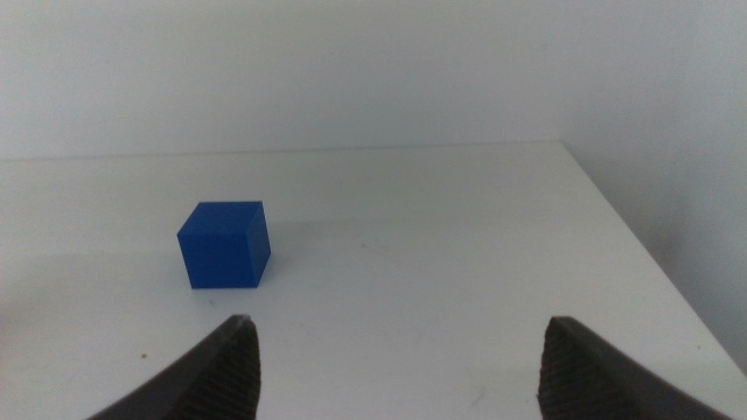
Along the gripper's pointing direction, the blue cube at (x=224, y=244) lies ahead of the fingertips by 25.7 centimeters.
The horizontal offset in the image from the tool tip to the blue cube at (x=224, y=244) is 11.8 centimeters left.
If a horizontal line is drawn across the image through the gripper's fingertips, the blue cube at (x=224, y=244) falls above it.
